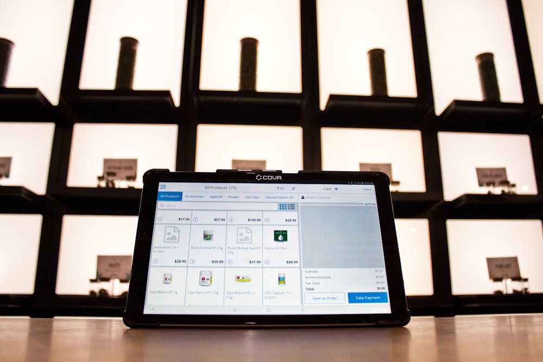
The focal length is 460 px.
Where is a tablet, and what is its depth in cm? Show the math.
Location: (266, 250)
Edges: (134, 252), (397, 250)
Apparent size = sqrt((397 - 134)**2 + (252 - 250)**2) = 263 px
True size ~ 25.3 cm
Depth = focal length * true size / apparent size = 460 * 25.3 / 263 = 44.3 cm
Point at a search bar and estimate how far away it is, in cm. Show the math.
Location: (217, 205)
Edges: (158, 205), (277, 207)
Apparent size = sqrt((277 - 158)**2 + (207 - 205)**2) = 119 px
True size ~ 12.0 cm
Depth = focal length * true size / apparent size = 460 * 12.0 / 119 = 46.4 cm
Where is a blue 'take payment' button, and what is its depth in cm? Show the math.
Location: (368, 297)
Edges: (348, 297), (387, 297)
Apparent size = 387 - 348 = 39 px
True size ~ 3.6 cm
Depth = focal length * true size / apparent size = 460 * 3.6 / 39 = 42.5 cm
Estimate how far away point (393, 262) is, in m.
0.44
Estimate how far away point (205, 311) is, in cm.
41.7
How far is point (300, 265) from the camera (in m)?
0.44
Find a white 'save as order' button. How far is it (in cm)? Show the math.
Location: (324, 298)
Edges: (303, 298), (344, 298)
Apparent size = 344 - 303 = 41 px
True size ~ 3.8 cm
Depth = focal length * true size / apparent size = 460 * 3.8 / 41 = 42.6 cm
